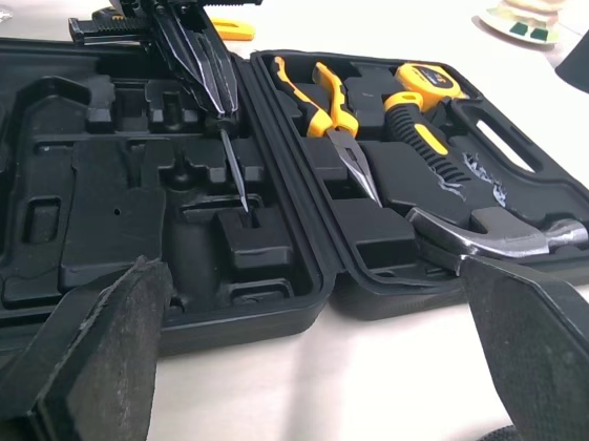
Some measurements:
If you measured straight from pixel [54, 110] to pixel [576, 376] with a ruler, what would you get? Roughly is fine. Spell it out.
twenty-seven centimetres
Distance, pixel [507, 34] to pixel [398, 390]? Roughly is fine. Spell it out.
fifty-six centimetres
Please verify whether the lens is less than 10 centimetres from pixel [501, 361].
yes
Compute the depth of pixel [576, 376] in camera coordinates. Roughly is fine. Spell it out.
six centimetres
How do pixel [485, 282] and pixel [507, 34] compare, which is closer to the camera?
pixel [485, 282]
